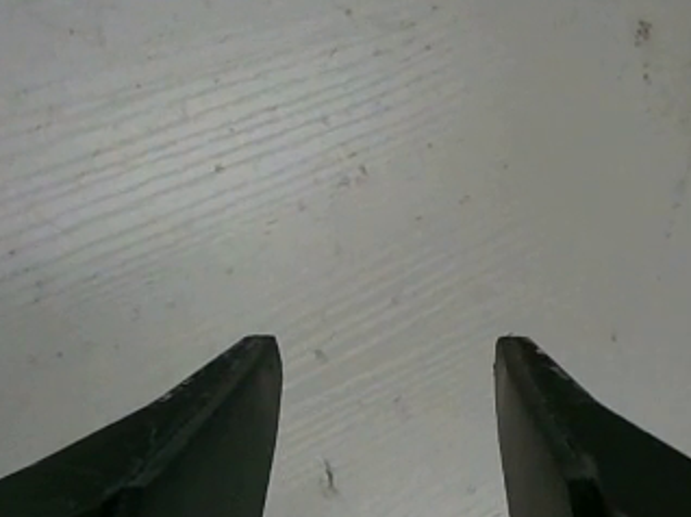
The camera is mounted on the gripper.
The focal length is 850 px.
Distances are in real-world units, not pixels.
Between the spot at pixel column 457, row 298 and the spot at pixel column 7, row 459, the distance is 13 cm.
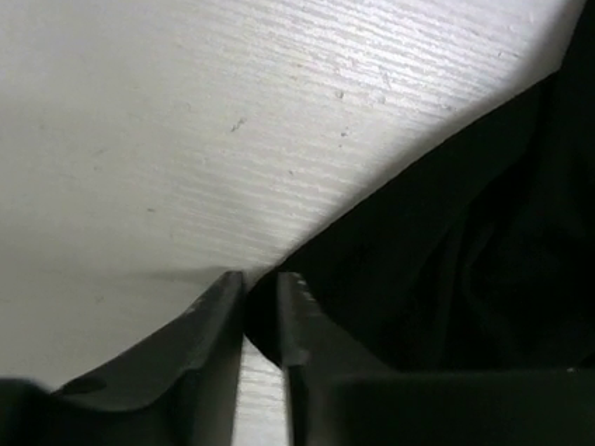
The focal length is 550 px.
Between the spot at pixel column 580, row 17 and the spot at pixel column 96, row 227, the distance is 15 cm.
